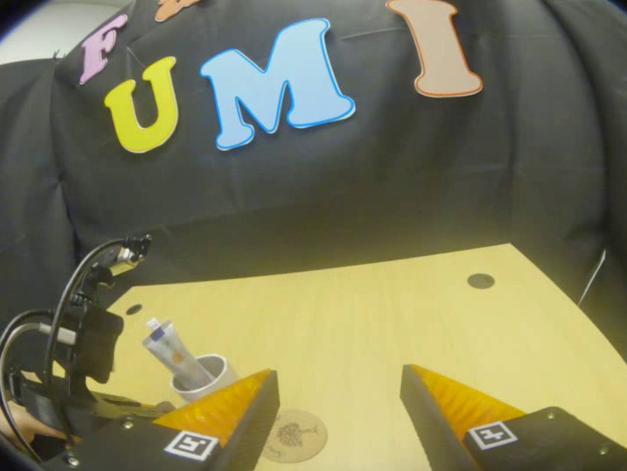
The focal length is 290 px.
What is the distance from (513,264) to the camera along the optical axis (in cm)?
46.6

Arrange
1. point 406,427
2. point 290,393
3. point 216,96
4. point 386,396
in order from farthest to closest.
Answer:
point 216,96 > point 290,393 > point 386,396 > point 406,427

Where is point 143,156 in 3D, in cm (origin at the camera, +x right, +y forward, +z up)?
(-51.1, 70.3, 27.4)

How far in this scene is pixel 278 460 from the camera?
0.206 meters

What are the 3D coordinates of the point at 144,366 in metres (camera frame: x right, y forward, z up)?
(-0.329, 0.412, -0.273)

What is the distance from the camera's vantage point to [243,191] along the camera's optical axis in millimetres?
664

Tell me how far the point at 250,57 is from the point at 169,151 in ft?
1.170

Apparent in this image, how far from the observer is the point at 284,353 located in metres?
0.401

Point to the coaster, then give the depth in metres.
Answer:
(294, 436), 0.240 metres

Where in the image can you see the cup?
[200,374]

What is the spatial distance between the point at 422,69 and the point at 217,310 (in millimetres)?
712

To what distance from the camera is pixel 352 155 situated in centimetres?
55.0

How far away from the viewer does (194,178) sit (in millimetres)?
691

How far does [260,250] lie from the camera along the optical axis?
2.356ft

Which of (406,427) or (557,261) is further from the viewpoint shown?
(557,261)

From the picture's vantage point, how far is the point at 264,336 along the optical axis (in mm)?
459

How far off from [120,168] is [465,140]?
37.79 inches

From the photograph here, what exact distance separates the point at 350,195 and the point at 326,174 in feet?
0.238

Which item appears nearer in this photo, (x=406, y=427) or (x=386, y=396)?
(x=406, y=427)
